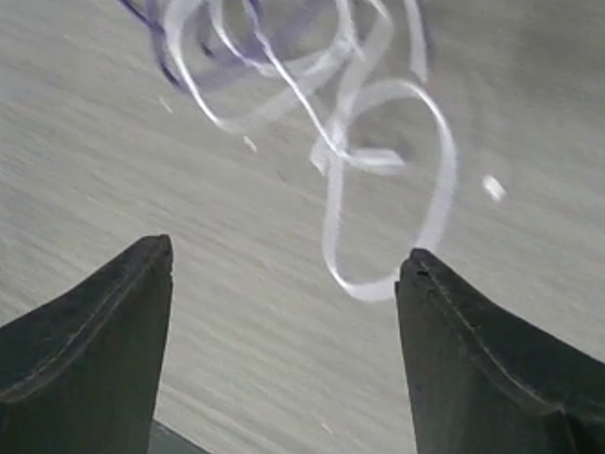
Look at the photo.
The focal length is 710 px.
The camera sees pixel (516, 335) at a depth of 96 mm.
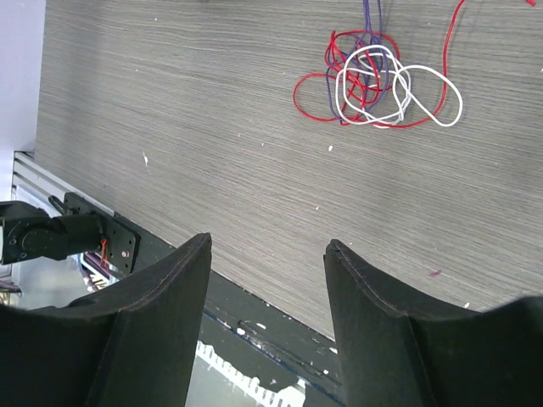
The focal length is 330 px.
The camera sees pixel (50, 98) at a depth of 591 mm.
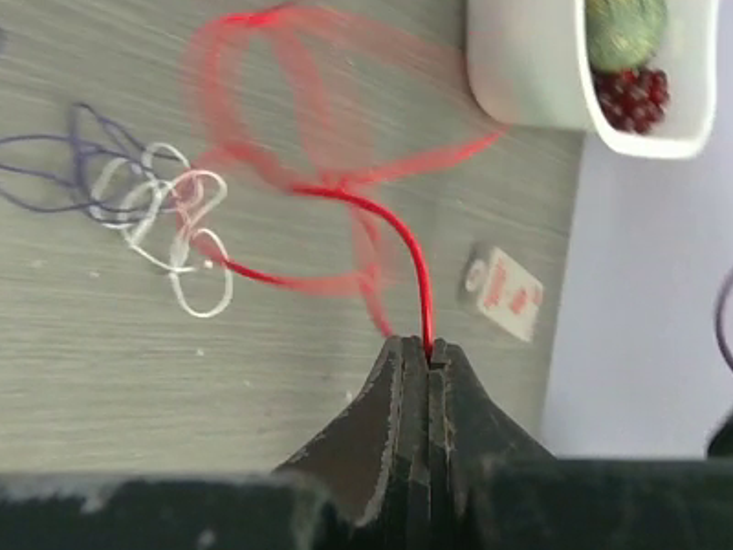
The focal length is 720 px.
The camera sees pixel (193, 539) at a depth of 33 mm.
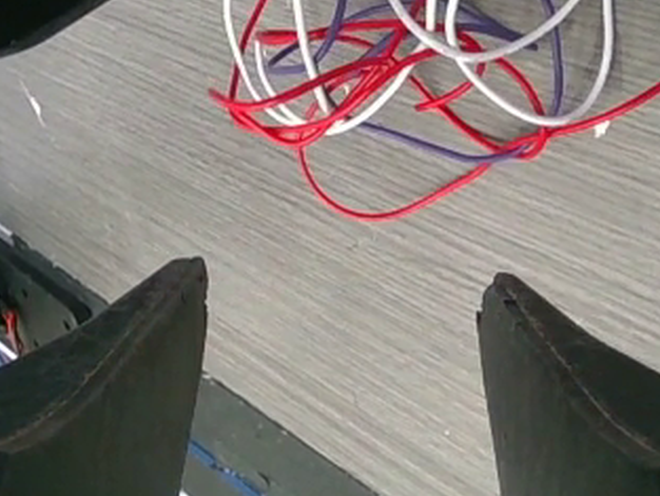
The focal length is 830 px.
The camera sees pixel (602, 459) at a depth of 77 mm.
